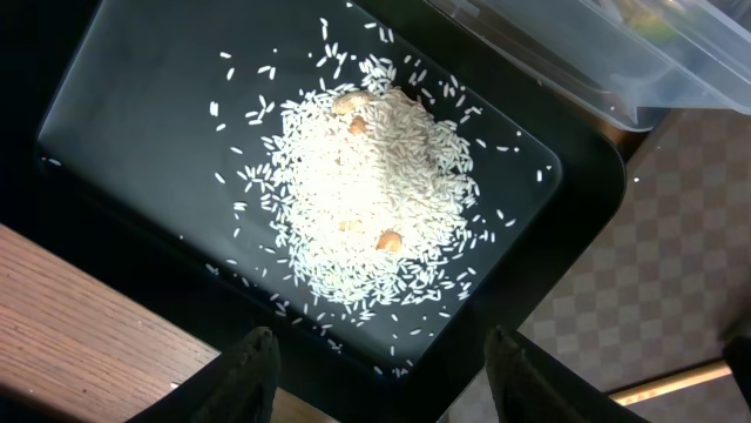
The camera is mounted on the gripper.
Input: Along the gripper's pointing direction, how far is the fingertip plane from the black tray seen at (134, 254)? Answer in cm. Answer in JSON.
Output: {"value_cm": 10.2}
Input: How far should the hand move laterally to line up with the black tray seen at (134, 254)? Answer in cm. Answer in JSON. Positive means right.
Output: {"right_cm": -13.1}
